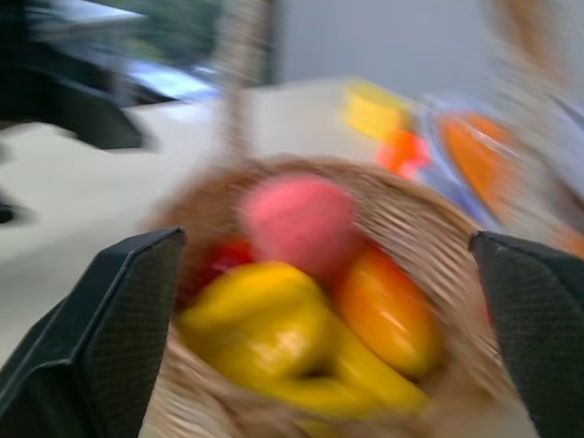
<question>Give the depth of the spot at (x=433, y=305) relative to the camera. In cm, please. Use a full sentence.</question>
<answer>The range from the camera to the spot at (x=433, y=305) is 24.5 cm.</answer>
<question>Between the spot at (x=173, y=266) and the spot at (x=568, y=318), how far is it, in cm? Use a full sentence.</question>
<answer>In the real scene, the spot at (x=568, y=318) and the spot at (x=173, y=266) are separated by 7.5 cm, point to point.</answer>
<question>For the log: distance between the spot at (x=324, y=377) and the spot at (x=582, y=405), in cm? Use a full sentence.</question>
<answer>The distance from the spot at (x=324, y=377) to the spot at (x=582, y=405) is 15.5 cm.</answer>
